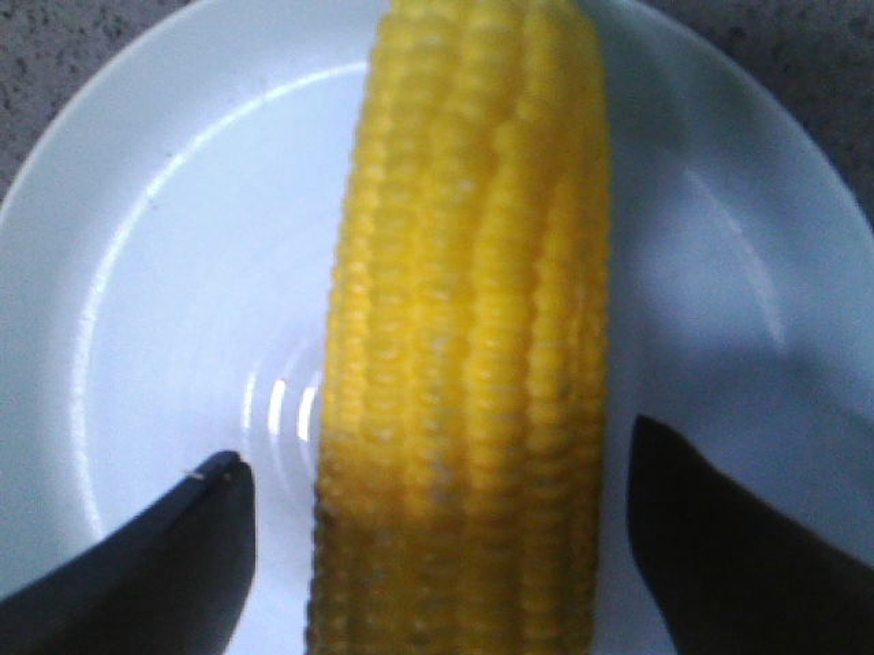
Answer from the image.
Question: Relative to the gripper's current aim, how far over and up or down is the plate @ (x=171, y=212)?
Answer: Left by 6.1 cm, then up by 3.9 cm.

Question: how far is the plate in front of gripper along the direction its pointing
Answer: 4.9 cm.

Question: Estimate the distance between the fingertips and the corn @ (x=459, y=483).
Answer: 2.3 cm.

